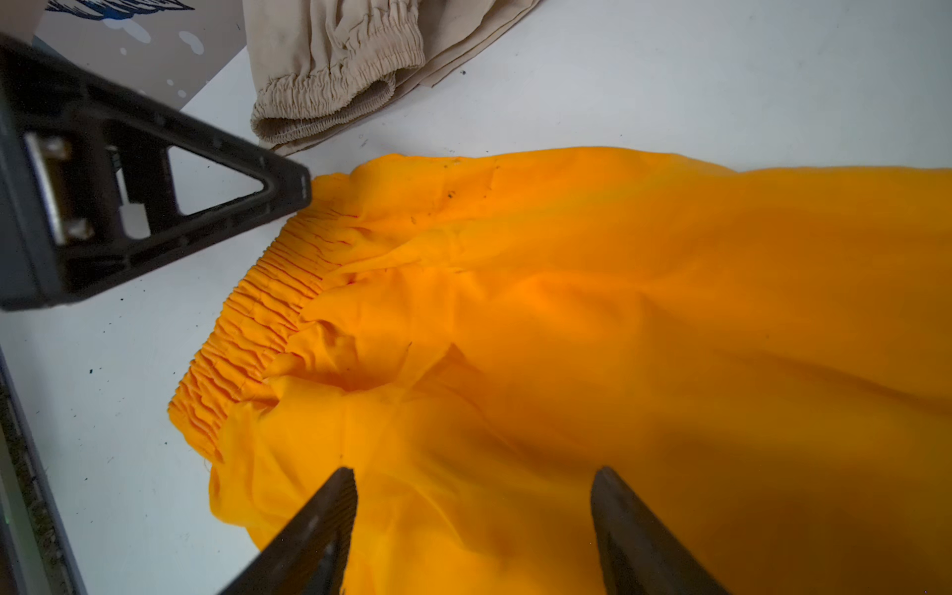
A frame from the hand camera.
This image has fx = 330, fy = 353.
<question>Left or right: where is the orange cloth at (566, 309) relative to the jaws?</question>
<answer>right</answer>
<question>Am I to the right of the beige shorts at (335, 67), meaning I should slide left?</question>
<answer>yes</answer>
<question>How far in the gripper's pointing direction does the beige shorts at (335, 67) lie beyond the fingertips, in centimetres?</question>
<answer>28.3 centimetres</answer>
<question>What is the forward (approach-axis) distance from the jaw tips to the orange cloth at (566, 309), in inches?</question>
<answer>3.6 inches</answer>
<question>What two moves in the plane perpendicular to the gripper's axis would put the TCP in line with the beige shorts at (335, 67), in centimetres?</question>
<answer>left 11.8 centimetres / up 12.0 centimetres</answer>
